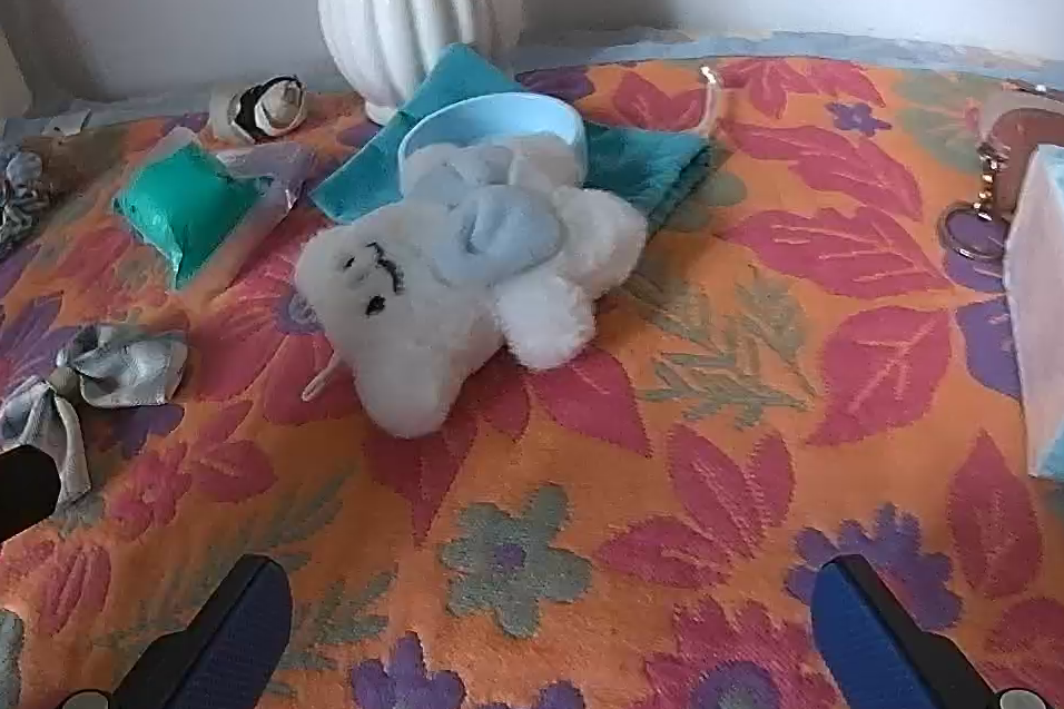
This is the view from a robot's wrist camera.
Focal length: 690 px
width of the plush toy?
A) 5.8 cm B) 2.8 cm C) 4.1 cm D) 8.3 cm
D
In terms of distance to the camera, which is greater: the blue bowl or the plush toy?
A) the blue bowl B) the plush toy
A
Distance from the blue bowl at (511, 114) to the bow at (115, 364)?
A) 17.3 cm B) 29.1 cm
A
Hey, which is nearer the camera, the teal cloth at (652, 168) or the bow at (115, 364)?
A) the teal cloth B) the bow
B
